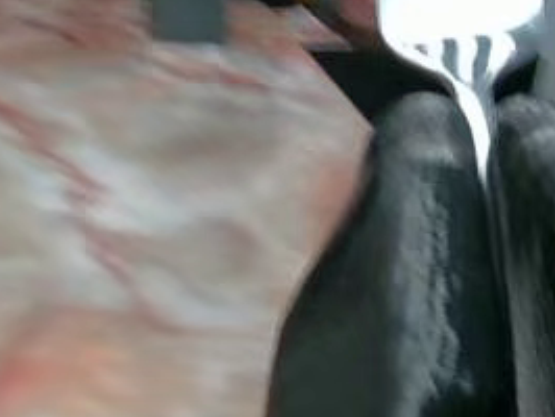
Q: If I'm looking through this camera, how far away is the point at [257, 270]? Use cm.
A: 39.3 centimeters
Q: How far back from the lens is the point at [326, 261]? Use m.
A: 0.073 meters
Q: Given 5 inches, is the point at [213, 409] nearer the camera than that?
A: no
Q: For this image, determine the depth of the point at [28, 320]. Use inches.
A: 13.5 inches
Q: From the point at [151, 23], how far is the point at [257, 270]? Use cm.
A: 42.1 centimeters
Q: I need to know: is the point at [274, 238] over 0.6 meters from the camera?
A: no
